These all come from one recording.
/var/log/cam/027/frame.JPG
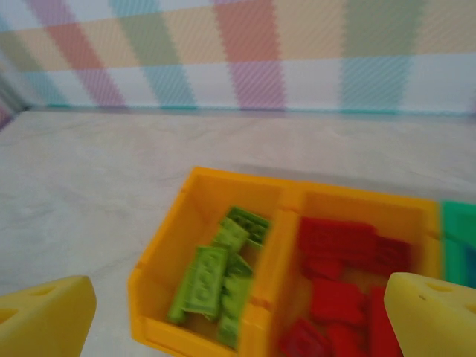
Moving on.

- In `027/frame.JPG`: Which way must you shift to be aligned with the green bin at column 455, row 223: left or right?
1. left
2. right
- 2
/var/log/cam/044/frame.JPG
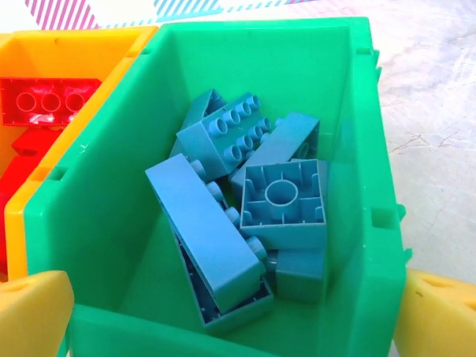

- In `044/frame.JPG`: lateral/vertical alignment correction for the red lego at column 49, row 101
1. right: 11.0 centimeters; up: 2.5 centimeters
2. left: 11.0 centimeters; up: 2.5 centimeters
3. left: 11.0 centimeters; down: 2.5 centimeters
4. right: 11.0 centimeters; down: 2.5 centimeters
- 2
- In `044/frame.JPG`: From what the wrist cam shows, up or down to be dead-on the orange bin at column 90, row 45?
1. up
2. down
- 1
